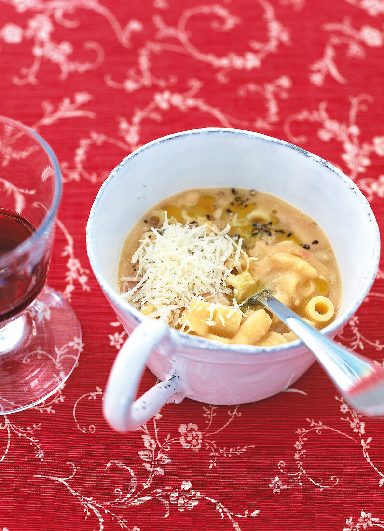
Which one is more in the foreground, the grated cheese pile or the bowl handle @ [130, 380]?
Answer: bowl handle
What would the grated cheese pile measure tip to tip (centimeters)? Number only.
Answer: 5.9
